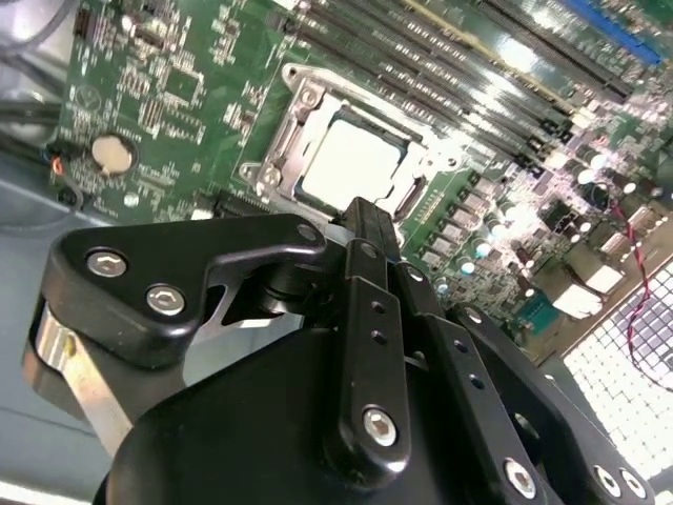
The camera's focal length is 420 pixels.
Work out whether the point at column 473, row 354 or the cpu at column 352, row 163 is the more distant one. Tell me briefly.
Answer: Farther: the cpu at column 352, row 163
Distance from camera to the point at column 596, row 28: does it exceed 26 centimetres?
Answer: no
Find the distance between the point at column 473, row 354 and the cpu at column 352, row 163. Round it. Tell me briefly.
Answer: 14 centimetres
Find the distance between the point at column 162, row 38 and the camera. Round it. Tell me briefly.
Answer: About 18 centimetres.
